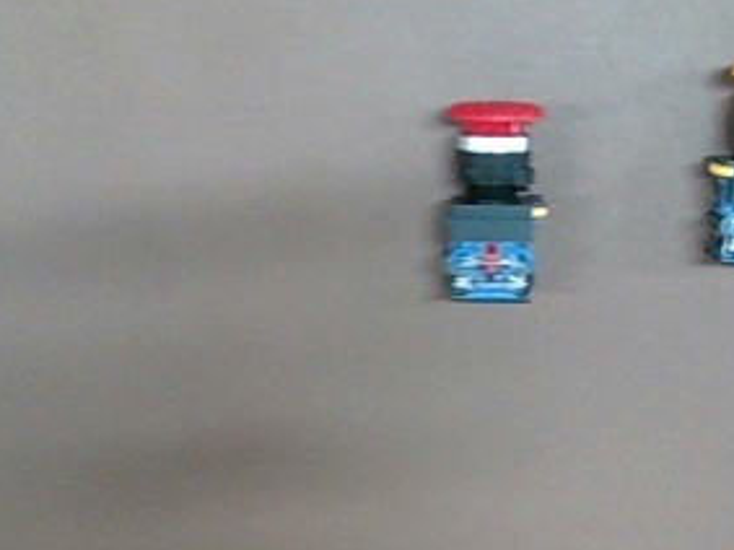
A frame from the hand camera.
Query: Camera-to-surface at x=483, y=40 range in cm?
Result: Approximately 41.8 cm.
Query: how far away is the surface at x=686, y=364 from the surface at x=483, y=40
I need it in cm.
Result: Approximately 16.1 cm.
Query: Looking at this photo, what's the depth of the surface at x=686, y=364 in cm?
Result: Approximately 43.1 cm.
Query: Distance of the surface at x=649, y=377 relative to the surface at x=73, y=476 in cm?
Result: Approximately 26.5 cm.
Query: From the camera, how far is the surface at x=641, y=457 in cm?
Result: Approximately 43.9 cm.
Query: How far into the scene is the surface at x=652, y=509, counting from the camera in cm?
Result: Approximately 44.2 cm.
Query: Camera distance of the surface at x=649, y=377 in cm?
Result: Approximately 43.3 cm.
